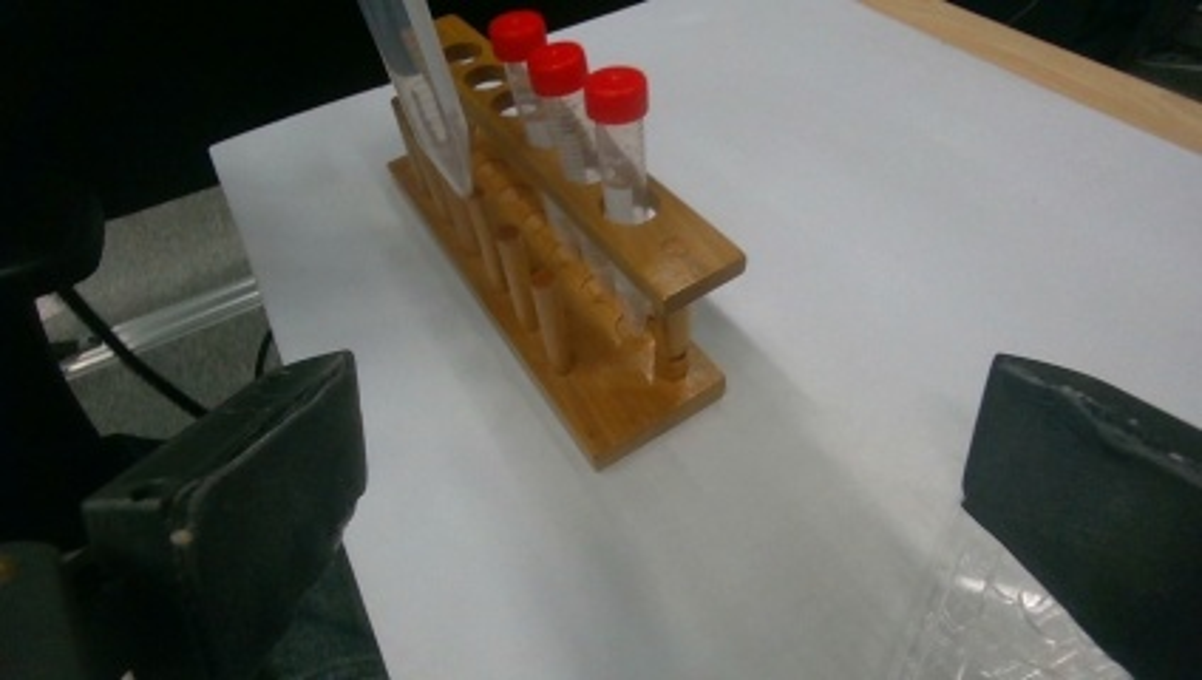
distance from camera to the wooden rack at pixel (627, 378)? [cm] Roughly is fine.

26cm

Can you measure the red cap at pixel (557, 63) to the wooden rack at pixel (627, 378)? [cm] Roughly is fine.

13cm

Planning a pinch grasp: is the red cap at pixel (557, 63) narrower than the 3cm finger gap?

yes

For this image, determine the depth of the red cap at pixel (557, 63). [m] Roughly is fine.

0.21m

